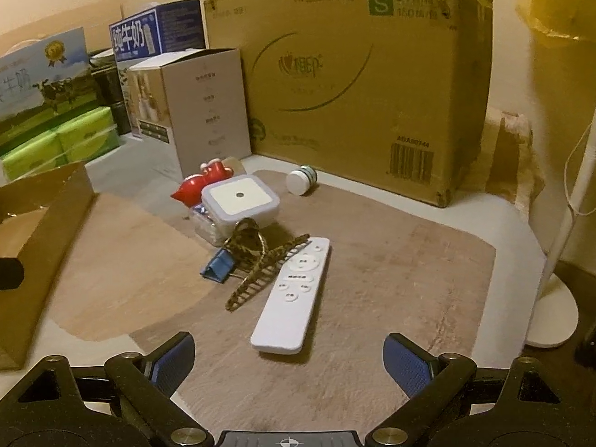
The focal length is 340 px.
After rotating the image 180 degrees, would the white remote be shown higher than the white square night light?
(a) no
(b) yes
b
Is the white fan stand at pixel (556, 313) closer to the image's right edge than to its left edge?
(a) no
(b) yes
b
